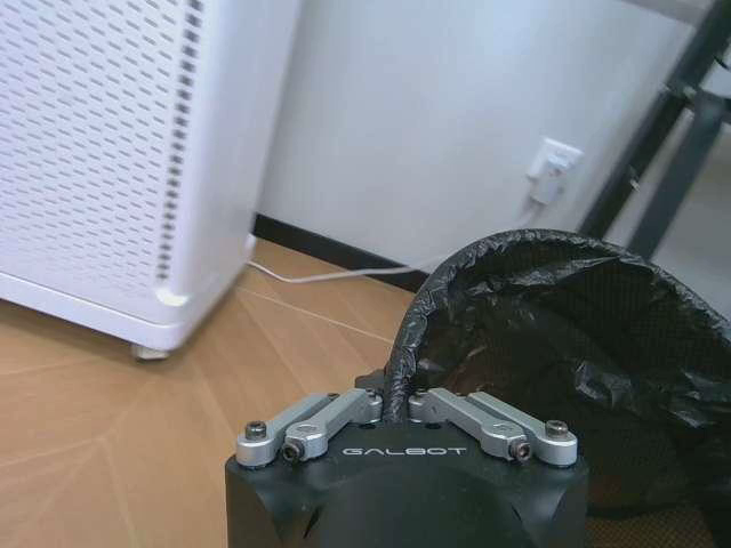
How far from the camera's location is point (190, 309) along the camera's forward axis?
61.5cm

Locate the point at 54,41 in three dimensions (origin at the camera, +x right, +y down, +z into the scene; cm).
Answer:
(-31.0, -23.6, 44.0)

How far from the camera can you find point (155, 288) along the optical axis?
22.00 inches

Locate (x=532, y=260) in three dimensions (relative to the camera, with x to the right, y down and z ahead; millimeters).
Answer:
(89, -10, 244)

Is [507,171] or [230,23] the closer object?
[230,23]

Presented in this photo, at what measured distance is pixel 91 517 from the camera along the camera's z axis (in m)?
0.458

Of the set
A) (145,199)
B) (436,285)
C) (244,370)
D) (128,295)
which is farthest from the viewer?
(244,370)

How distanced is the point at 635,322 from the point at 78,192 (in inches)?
22.06

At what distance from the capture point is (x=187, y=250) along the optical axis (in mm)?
550

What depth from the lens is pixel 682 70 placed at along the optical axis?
2.349ft

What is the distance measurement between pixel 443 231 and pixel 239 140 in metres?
0.567

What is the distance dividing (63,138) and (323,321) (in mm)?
528

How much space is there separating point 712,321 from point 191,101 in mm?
473

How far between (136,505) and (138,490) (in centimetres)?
1.8

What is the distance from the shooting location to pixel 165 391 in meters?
0.623

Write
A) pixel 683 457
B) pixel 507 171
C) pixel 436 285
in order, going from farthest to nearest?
pixel 507 171 → pixel 683 457 → pixel 436 285

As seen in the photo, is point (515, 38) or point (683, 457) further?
point (515, 38)

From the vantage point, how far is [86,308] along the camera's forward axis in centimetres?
58.2

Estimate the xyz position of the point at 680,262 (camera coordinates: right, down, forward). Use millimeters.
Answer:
(690, -40, 988)

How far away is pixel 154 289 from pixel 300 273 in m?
0.471

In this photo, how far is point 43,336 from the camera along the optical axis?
2.081ft

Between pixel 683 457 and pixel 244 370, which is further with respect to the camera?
pixel 244 370

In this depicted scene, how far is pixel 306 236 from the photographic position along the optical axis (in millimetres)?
1078
